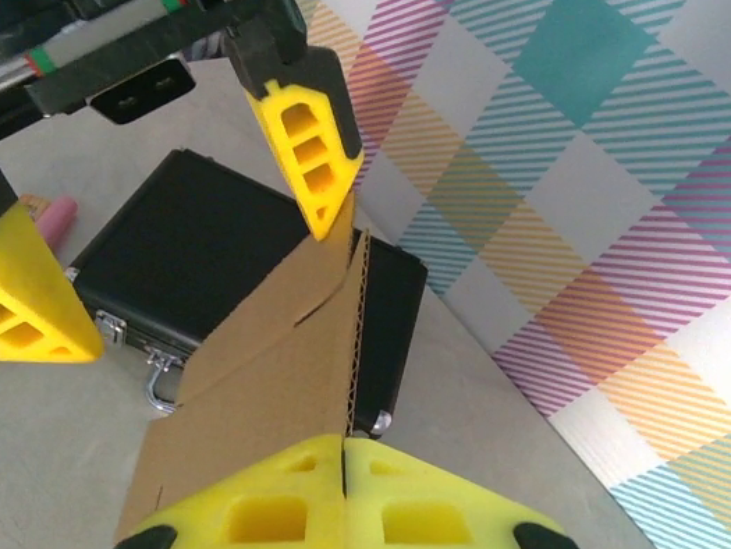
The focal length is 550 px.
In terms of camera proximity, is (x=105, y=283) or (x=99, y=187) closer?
(x=105, y=283)

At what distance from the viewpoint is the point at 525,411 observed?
60.1 centimetres

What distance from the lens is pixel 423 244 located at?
2.155ft

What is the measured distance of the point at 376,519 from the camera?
0.067 meters

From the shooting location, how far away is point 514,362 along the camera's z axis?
2.017 feet

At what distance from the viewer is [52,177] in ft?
1.820

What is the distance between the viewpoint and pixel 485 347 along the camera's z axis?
638 mm

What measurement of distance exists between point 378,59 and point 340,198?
48.3 cm

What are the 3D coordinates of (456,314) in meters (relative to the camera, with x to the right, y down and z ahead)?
(0.106, 0.047, 0.654)

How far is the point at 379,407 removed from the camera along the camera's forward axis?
462 mm

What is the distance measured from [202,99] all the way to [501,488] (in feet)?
1.938

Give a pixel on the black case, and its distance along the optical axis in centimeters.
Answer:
[195, 254], 48.4 centimeters

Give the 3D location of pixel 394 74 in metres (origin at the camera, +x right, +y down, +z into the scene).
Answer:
(0.032, -0.222, 0.605)

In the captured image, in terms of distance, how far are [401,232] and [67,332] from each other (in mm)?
524

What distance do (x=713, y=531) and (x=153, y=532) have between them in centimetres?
59.8

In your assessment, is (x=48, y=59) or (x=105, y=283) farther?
(x=105, y=283)

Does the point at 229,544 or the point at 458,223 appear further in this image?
the point at 458,223

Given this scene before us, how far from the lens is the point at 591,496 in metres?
0.565
